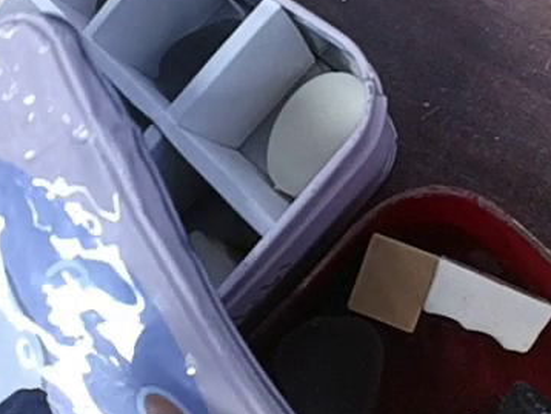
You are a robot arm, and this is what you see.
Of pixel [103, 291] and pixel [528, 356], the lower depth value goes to pixel [103, 291].
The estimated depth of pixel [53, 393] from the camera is 11.6 cm.
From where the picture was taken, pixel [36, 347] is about 11.7 cm away.
